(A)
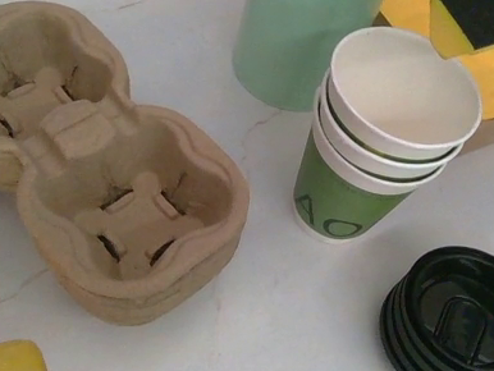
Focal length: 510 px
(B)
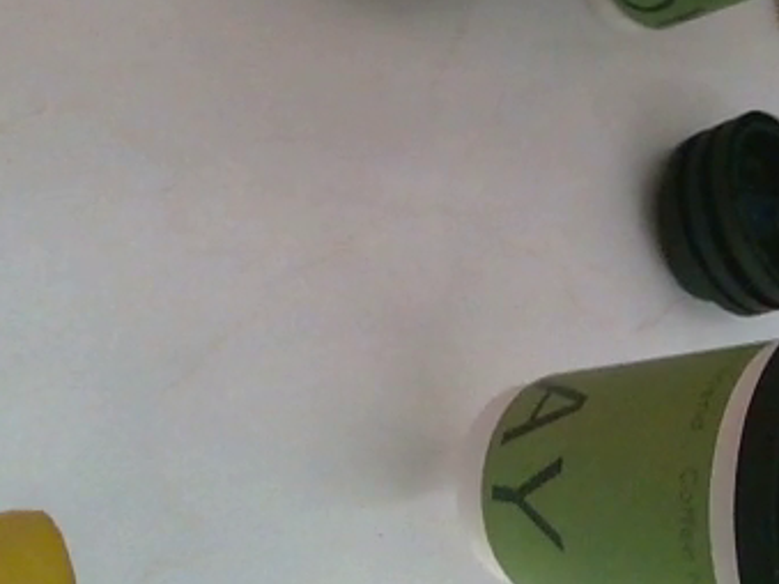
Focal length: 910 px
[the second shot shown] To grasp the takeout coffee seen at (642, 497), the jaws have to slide right.
